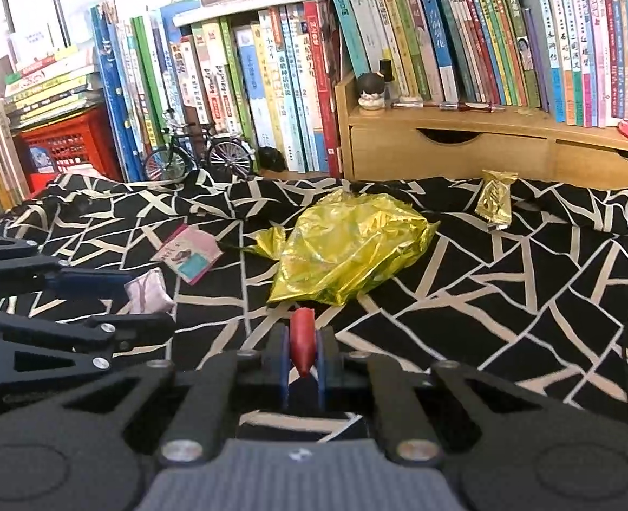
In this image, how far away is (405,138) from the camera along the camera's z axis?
0.448 metres

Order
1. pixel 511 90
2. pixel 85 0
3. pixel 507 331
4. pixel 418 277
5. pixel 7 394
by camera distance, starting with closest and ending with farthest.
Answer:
pixel 7 394, pixel 507 331, pixel 418 277, pixel 511 90, pixel 85 0

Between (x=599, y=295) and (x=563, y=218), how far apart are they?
0.113m

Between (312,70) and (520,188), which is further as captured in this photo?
(312,70)

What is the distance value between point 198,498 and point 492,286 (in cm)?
33.0

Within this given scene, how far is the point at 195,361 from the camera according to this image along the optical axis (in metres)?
0.303

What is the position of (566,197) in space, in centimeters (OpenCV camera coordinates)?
(28.2, -6.2, 38.4)

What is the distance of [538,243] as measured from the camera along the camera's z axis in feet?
1.191

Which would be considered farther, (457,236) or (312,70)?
(312,70)

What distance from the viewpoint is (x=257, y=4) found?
417 mm

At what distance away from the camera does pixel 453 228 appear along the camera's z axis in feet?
1.300

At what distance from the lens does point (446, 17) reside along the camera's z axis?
406mm

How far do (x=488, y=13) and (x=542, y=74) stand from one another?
0.318ft

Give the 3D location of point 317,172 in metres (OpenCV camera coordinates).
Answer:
(0.005, -0.115, 0.553)

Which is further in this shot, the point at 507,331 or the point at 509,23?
the point at 509,23

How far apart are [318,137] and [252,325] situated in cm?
29.4

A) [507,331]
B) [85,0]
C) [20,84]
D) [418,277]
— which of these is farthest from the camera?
[85,0]

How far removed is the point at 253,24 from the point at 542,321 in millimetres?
467

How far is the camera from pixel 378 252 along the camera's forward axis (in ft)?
1.119

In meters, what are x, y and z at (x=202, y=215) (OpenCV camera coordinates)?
(-0.138, -0.049, 0.484)

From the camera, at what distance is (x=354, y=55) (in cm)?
44.3

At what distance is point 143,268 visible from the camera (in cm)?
40.6

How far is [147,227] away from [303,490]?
0.483 m
